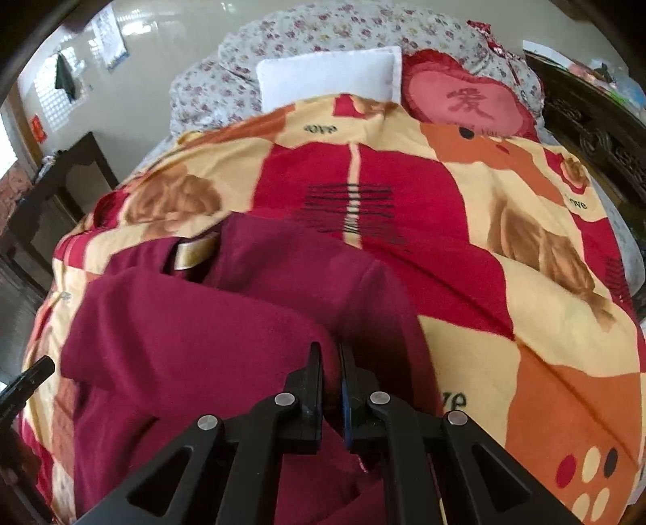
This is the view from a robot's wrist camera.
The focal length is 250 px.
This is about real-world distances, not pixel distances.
the spot at (x=448, y=251)–the spot at (x=204, y=374) distance = 20.4cm
distance camera to the spot at (x=275, y=223) = 16.7cm
the spot at (x=482, y=238) depth estimate = 21.9cm
camera distance difference the spot at (x=448, y=251) vs the spot at (x=204, y=374) = 3.9cm
point-to-point distance the spot at (x=185, y=174)–the spot at (x=275, y=223) = 25.3cm
the spot at (x=320, y=177) camera range = 30.0cm
camera depth of the spot at (x=192, y=283) = 16.7cm
